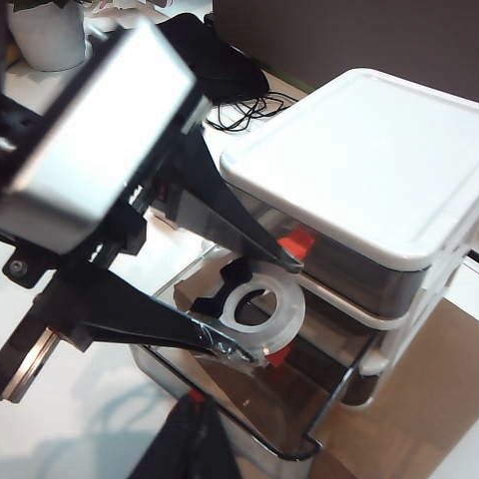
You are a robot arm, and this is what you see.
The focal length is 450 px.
The image puts the tape at (262, 310) at a depth of 227 mm.
The tape at (262, 310) is positioned to the gripper's right.
